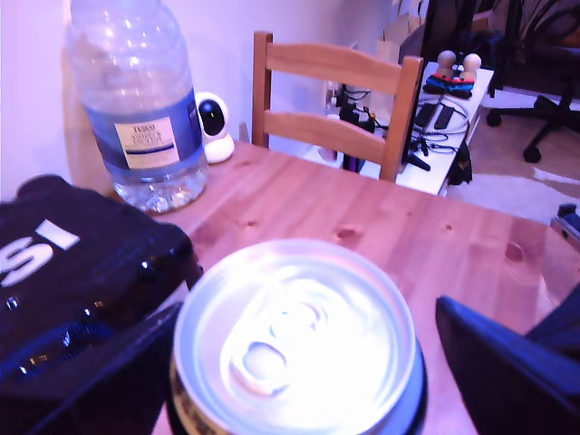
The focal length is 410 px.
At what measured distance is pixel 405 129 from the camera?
0.74m

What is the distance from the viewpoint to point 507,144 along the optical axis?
214.2 cm

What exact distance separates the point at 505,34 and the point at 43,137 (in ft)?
9.05

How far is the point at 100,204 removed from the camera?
0.48m

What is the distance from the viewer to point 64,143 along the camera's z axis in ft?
1.93

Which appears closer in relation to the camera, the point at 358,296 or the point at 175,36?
the point at 358,296

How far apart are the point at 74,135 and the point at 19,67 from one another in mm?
117

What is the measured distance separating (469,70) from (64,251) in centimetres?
182.9

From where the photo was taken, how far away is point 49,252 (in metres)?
0.42

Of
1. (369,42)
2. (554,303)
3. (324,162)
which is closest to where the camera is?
(554,303)

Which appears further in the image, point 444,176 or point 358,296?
point 444,176

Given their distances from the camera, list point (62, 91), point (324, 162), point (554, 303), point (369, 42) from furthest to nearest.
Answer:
point (369, 42) → point (324, 162) → point (62, 91) → point (554, 303)

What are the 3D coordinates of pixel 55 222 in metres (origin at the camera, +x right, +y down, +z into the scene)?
(-0.267, 0.000, 0.457)

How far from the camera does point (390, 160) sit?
76.9 cm

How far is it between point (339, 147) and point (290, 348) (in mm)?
747

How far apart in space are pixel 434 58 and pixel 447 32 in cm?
37.5

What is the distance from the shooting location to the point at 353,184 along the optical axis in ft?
2.31

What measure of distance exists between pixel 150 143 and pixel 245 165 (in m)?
0.22

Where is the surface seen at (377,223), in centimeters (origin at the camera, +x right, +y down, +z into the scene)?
(12.5, 0.1, 62.8)

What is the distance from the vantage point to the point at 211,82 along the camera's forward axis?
0.82 m

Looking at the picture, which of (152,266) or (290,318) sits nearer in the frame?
(290,318)

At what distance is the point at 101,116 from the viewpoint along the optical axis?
1.766 ft

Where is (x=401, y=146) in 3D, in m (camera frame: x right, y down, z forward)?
(0.192, -0.140, 0.752)
